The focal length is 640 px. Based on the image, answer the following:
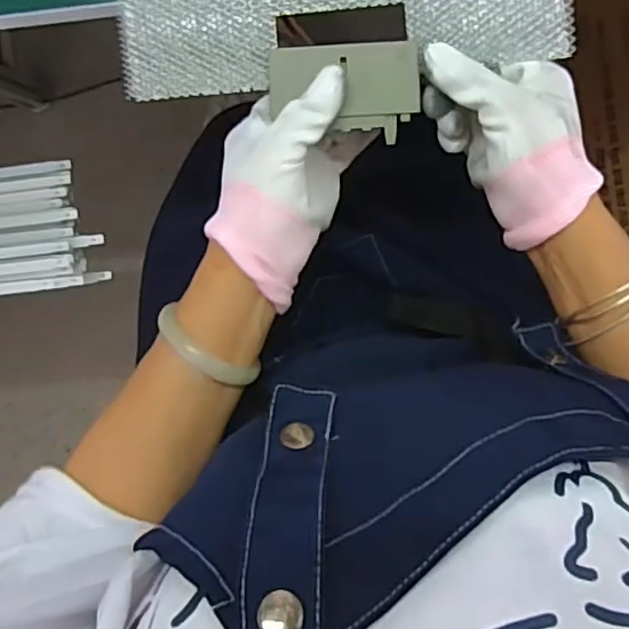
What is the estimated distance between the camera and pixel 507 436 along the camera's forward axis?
0.26 metres

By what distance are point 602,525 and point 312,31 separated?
1.03 metres

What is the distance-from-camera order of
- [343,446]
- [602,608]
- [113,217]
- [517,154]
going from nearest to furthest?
[602,608] → [343,446] → [517,154] → [113,217]

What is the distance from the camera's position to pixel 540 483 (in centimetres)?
25.1

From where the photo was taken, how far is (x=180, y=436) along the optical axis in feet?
1.14

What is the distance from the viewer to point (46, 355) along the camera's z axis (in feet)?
4.03

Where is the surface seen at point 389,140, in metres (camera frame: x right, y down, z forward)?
(0.043, -0.102, 0.359)

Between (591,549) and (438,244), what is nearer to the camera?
(591,549)

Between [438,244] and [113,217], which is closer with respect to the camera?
[438,244]

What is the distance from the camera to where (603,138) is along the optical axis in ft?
2.52

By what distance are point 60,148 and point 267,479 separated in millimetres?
1053

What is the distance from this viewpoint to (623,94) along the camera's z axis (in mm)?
696

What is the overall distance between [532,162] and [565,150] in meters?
0.02

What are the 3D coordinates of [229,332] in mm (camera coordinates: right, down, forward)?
(-46, 8, 349)

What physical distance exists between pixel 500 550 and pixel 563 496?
34mm

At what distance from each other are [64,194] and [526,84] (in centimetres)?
38.9

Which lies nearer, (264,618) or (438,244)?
(264,618)

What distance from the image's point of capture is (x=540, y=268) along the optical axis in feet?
1.18

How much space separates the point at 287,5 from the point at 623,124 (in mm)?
522

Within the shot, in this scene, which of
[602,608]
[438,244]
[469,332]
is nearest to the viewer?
[602,608]

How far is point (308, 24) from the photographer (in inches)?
42.51

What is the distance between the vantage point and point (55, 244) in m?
0.53

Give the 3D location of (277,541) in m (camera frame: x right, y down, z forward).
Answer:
(-0.013, 0.076, 0.230)
